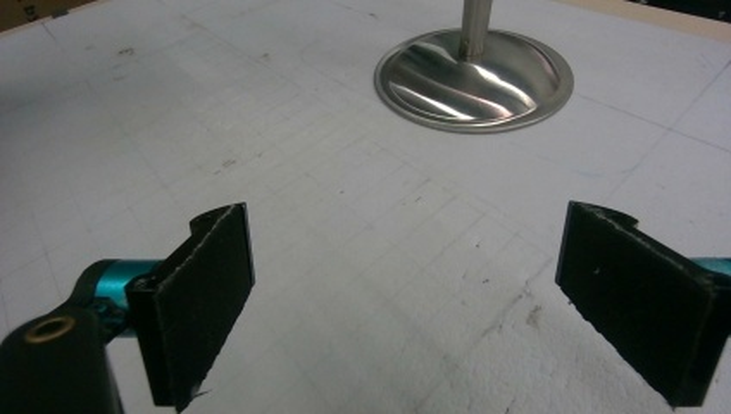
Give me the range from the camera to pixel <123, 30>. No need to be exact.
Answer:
approx. 41 centimeters
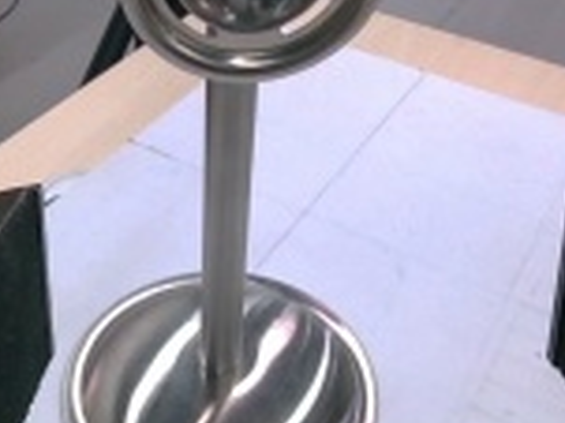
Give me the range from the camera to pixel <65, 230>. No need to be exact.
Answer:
approx. 46 centimeters
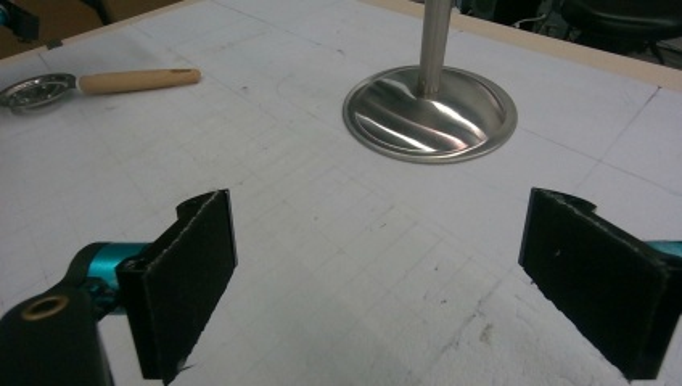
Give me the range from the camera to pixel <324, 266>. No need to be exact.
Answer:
approx. 20 centimeters
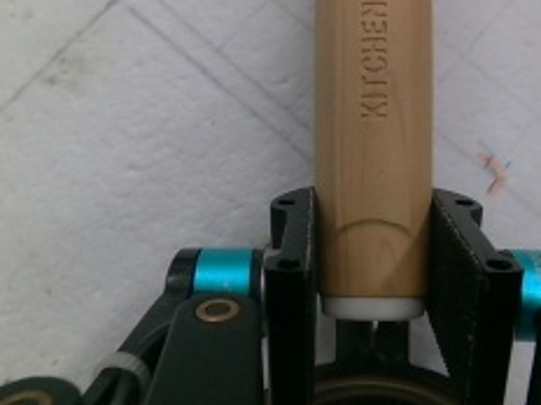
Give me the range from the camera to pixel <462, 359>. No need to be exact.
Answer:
approx. 7 centimeters
